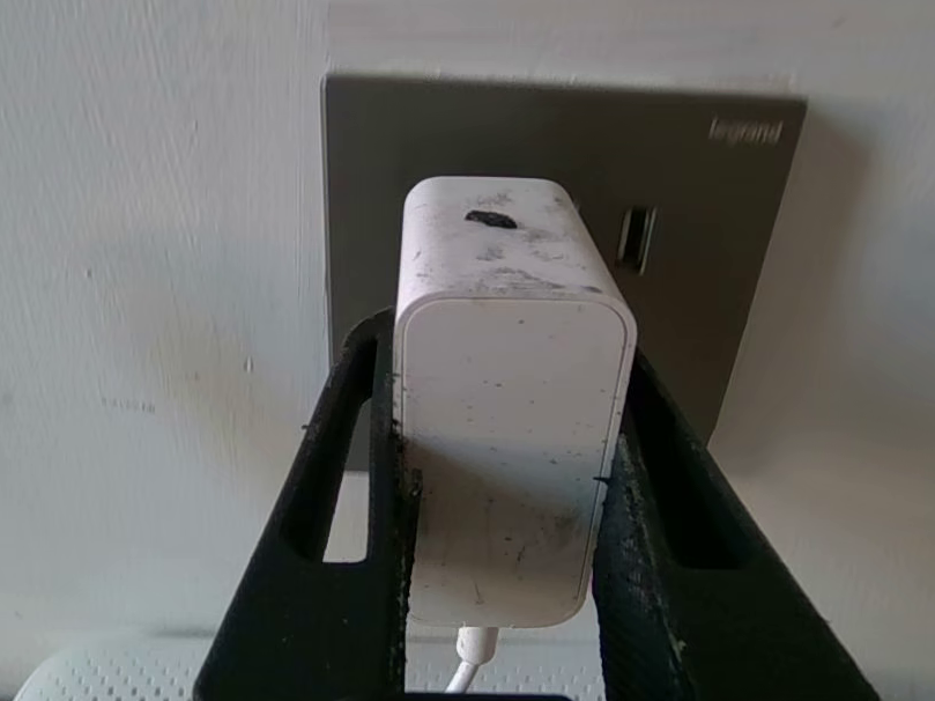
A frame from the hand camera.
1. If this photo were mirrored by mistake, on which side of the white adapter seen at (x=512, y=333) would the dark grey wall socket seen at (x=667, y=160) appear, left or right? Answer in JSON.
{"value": "left"}
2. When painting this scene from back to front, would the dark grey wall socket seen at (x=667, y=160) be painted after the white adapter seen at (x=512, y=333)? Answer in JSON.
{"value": "no"}
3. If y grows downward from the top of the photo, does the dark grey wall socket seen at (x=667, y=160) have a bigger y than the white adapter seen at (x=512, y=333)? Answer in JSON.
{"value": "no"}
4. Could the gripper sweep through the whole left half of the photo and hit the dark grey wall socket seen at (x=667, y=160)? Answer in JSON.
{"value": "no"}
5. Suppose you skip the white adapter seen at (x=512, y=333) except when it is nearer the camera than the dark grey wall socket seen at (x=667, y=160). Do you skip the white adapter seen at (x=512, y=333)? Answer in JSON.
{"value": "no"}
